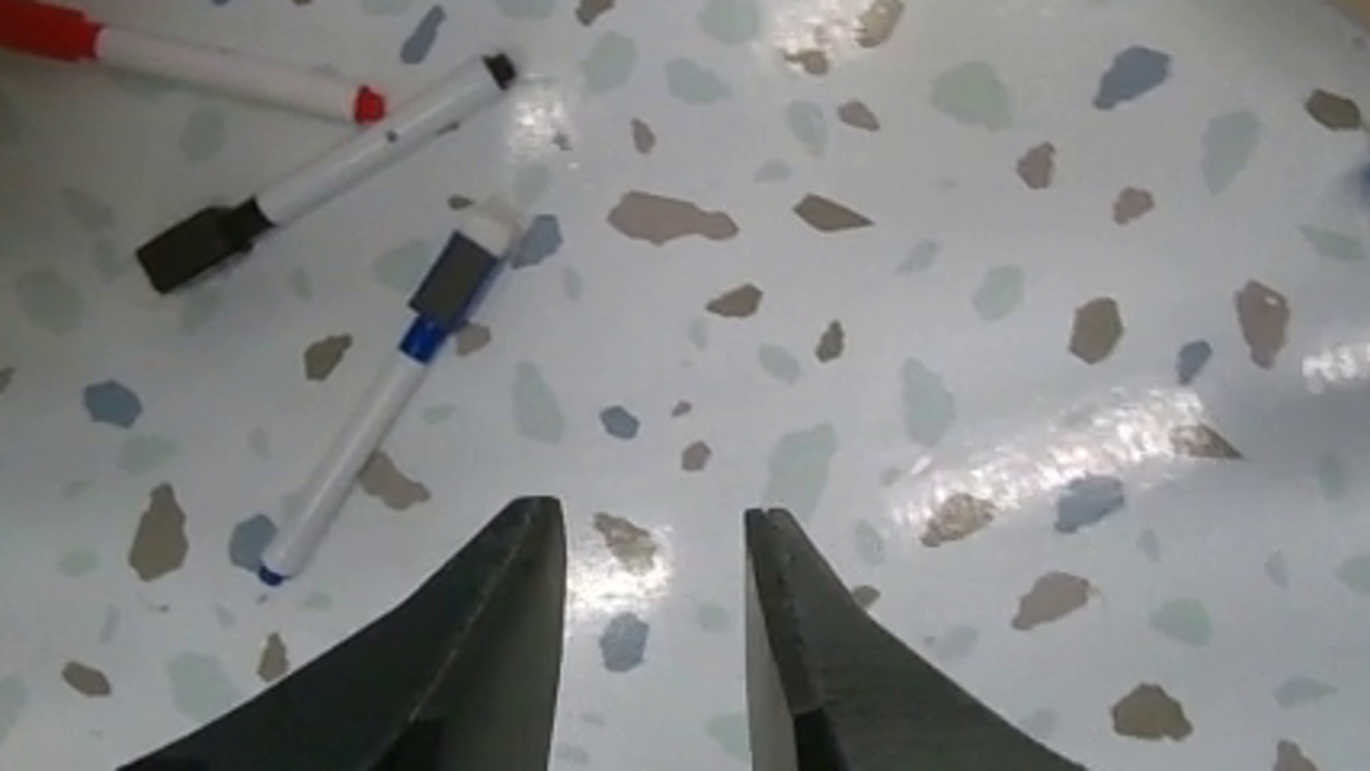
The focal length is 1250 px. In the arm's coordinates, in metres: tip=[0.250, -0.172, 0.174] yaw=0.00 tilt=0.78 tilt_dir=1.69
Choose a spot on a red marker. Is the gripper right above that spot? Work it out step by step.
Red marker: pixel (8, 20)
Spot straight below the gripper: (751, 381)
Offset right in the picture ≈ -0.183 m
Offset up in the picture ≈ 0.087 m
Picture right, in the arm's axes = (cos(yaw), sin(yaw)) = (cos(0.00), sin(0.00)) = (1.000, 0.000)
Picture up, in the arm's axes = (-sin(yaw), cos(yaw)) = (0.000, 1.000)
Move = offset right × picture right + offset up × picture up = -0.183 × (1.000, 0.000) + 0.087 × (0.000, 1.000) = (-0.183, 0.087) m
Target = tip + move = (0.250, -0.172) + (-0.183, 0.087) = (0.067, -0.085) m
Distance to move = √((-0.183)² + 0.087²) = 0.203 m
Lined up (within 0.02 m)? 0.203 ≥ 0.02, so no
